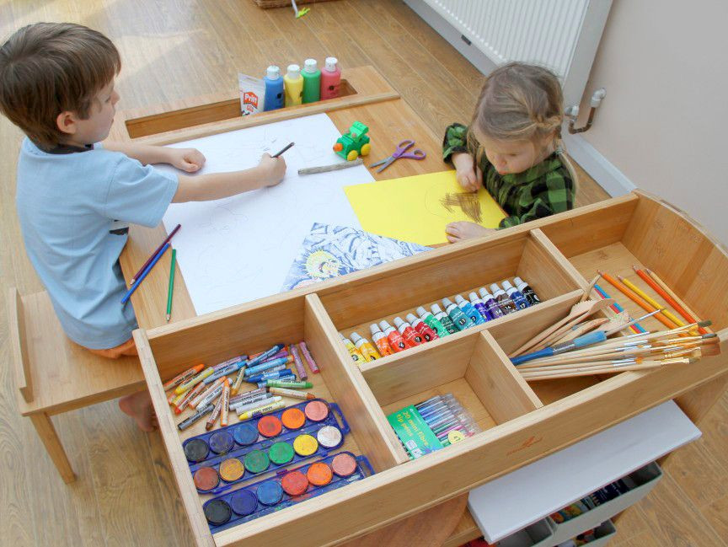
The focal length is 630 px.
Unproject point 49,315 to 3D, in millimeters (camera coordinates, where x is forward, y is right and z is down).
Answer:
(1531, -767, 103)

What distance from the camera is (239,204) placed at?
1.43 metres

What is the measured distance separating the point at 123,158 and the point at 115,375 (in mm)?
491

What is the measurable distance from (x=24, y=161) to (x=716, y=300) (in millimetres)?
1434

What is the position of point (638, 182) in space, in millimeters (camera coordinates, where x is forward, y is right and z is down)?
(2559, 1116, -370)

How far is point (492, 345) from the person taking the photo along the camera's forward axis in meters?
1.08

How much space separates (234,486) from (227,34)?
9.51ft

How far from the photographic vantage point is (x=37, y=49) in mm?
1159

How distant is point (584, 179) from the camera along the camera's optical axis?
8.98ft

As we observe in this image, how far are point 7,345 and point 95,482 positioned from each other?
574 millimetres

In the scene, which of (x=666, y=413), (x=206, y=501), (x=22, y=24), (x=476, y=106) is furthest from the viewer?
(x=22, y=24)

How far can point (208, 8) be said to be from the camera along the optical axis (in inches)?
139

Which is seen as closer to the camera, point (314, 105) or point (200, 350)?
point (200, 350)

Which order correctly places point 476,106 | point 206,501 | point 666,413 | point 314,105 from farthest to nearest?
1. point 314,105
2. point 476,106
3. point 666,413
4. point 206,501

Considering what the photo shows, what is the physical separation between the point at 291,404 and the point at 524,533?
0.53m

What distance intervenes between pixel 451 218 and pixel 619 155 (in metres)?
1.49

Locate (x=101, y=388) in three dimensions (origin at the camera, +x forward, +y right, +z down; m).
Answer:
(1.39, -0.58, 0.25)

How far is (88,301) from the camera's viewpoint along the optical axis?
1350mm

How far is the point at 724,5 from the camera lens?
205 centimetres

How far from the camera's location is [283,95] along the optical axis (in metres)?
1.72

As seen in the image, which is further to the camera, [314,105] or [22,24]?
[22,24]

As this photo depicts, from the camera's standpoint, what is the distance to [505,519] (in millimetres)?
1023
